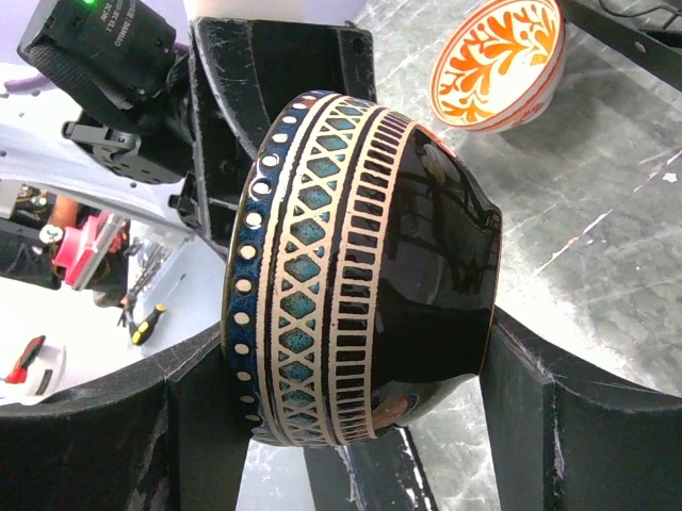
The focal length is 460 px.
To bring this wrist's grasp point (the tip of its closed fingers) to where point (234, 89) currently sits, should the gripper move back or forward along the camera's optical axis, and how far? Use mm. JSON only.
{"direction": "forward", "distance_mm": 43}

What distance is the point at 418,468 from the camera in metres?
0.34

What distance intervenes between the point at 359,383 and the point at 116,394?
5.0 cm

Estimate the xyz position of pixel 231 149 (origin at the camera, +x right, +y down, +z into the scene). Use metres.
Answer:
(-0.048, -0.047, 0.213)

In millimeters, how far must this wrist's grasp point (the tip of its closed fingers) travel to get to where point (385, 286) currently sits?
48

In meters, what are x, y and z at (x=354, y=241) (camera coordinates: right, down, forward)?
(0.003, -0.003, 0.101)

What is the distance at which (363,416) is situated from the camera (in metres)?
0.11

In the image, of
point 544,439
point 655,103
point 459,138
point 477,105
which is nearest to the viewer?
point 544,439

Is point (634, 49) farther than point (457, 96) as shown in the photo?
No

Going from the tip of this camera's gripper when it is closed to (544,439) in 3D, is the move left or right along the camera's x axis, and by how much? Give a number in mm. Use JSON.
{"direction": "right", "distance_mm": 23}

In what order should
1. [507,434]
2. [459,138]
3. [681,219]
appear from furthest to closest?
[459,138] → [681,219] → [507,434]

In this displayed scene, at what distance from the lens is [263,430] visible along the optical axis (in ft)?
0.38

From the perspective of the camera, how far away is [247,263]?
102 millimetres

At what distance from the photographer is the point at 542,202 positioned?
327 mm

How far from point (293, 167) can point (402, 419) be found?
7.1 centimetres

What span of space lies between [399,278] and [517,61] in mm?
339

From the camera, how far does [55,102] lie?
1.129 feet

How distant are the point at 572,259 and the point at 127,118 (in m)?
0.29

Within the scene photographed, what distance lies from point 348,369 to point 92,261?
1.43 m

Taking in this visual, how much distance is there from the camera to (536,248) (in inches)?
12.59

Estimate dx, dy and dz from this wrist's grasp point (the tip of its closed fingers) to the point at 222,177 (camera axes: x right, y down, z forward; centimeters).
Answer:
(-6.4, -5.3, 6.5)

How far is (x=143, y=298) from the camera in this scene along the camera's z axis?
3.091 feet

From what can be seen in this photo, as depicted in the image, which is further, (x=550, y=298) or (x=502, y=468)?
(x=550, y=298)

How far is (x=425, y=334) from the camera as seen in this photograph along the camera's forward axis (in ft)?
0.36

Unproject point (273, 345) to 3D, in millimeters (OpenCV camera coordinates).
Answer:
(-14, 20, 103)

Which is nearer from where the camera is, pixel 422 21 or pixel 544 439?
pixel 544 439

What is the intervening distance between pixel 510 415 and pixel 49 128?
36.3cm
